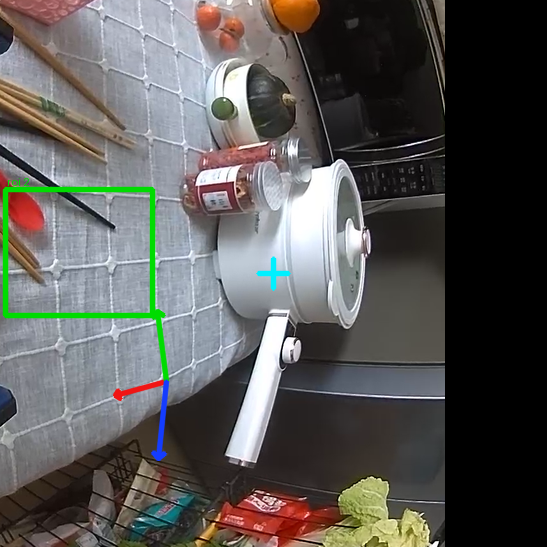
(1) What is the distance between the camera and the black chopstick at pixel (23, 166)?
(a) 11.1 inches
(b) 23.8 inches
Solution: a
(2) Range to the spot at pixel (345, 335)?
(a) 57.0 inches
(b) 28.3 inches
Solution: b
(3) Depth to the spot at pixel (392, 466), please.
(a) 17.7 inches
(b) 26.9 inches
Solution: b
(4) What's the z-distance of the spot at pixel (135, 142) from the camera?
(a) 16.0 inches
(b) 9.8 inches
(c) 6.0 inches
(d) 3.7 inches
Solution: a
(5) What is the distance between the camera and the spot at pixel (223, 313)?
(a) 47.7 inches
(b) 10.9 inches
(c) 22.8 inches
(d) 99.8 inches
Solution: c
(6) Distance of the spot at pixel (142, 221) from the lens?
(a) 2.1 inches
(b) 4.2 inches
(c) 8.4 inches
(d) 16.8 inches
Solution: d
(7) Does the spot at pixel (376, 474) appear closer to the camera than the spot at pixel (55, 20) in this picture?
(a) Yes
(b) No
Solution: b
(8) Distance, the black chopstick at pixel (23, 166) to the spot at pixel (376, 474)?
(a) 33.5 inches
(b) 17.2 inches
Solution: a
